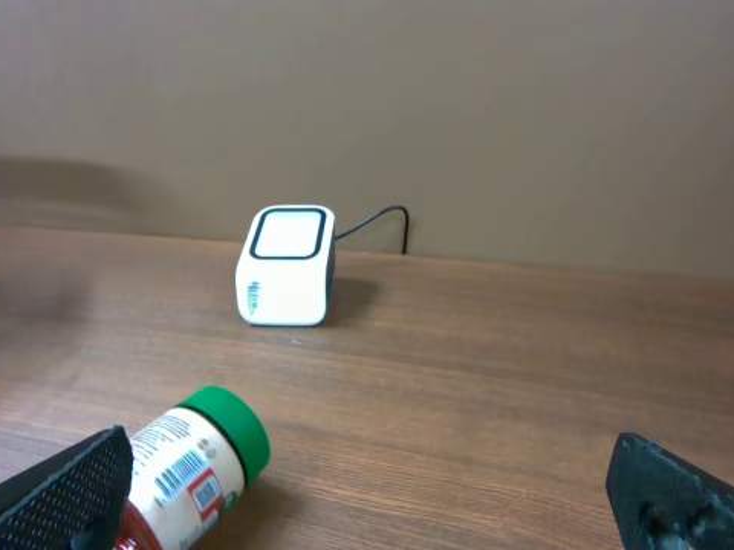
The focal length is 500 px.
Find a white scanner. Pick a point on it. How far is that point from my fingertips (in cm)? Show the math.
Where the fingertips would meet: at (368, 455), depth ≈ 9.5 cm
White scanner: at (285, 272), depth ≈ 47.6 cm
Ahead = object depth − fingertip depth = 47.6 − 9.5 = 38.1 cm
Right of the fingertips ≈ -8.1 cm
Down from the fingertips ≈ -3.6 cm
Distance = √(ahead² + right² + down²) = √(38.1² + (-8.1)² + (-3.6)²) = 39.1 cm
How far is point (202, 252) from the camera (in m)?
0.674
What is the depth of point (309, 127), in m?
0.612
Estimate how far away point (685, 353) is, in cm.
43.9
